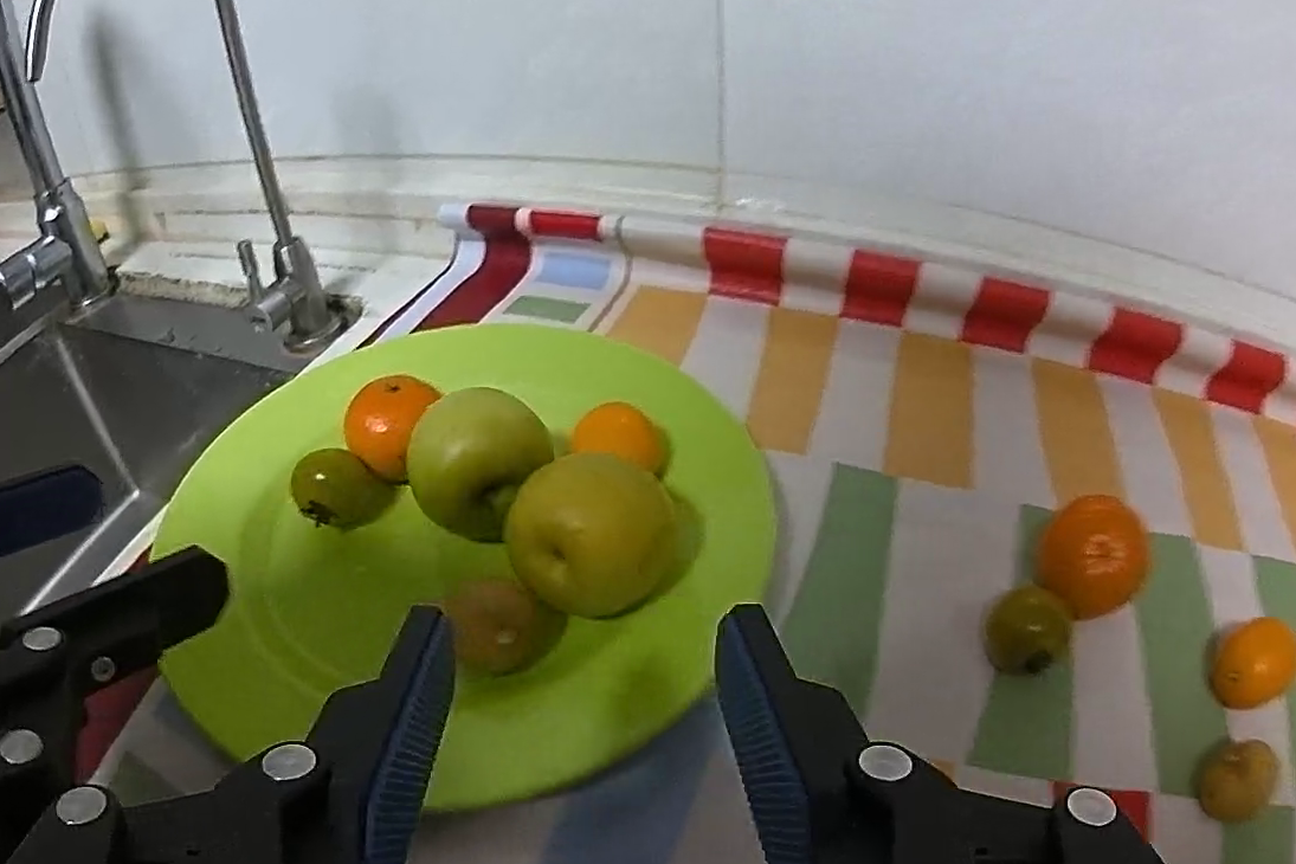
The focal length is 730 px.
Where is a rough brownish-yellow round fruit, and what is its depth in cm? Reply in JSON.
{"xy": [504, 625], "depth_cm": 19.8}
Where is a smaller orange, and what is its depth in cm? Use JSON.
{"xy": [380, 421], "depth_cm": 26.0}
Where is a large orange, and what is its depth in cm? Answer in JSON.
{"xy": [1090, 555], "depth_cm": 18.9}
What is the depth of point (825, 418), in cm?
29.5
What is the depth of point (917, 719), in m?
0.19
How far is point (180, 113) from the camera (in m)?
0.47
